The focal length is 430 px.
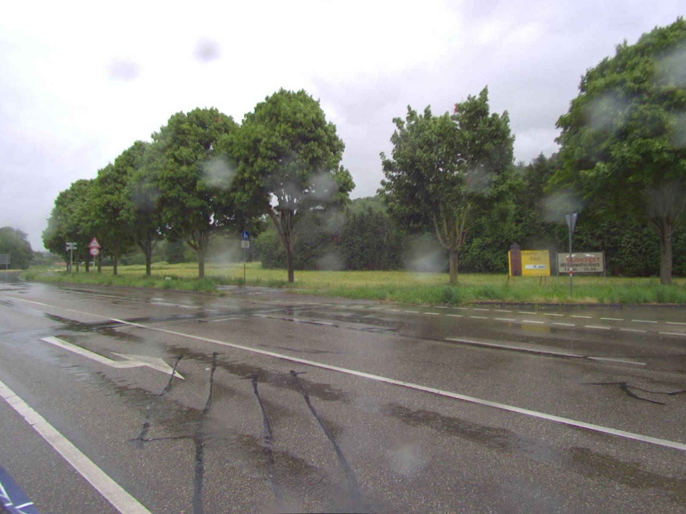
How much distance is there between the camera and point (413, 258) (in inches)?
2141

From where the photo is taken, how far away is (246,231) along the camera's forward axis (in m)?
29.3

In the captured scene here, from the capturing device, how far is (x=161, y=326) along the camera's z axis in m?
9.68

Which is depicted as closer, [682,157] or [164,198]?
[682,157]

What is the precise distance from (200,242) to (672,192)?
90.7 ft

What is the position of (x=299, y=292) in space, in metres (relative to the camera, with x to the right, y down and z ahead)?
(-2.03, 1.63, 19.89)

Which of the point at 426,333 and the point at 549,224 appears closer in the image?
the point at 426,333

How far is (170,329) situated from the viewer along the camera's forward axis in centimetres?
922

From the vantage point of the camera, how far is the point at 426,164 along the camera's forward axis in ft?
63.2

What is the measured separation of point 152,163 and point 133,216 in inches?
165

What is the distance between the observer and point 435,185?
19.9 metres

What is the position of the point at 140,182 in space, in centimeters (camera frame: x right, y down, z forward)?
(-1343, -481, 2793)

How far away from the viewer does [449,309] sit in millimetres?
15333

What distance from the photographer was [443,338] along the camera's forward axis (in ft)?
69.4

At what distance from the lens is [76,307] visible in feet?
47.9

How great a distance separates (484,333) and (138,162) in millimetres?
31694

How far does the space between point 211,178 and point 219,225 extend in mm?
6659

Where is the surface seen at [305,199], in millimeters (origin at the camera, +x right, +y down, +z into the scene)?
(-2024, -3014, 23173)

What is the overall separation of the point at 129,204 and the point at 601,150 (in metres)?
32.2

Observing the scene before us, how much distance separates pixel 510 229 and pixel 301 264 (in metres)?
33.3

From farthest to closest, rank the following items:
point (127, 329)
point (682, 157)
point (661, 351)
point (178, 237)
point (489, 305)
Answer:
point (178, 237) → point (661, 351) → point (682, 157) → point (489, 305) → point (127, 329)

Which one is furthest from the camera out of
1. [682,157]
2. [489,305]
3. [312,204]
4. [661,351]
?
[312,204]

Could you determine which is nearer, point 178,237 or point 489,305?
point 489,305
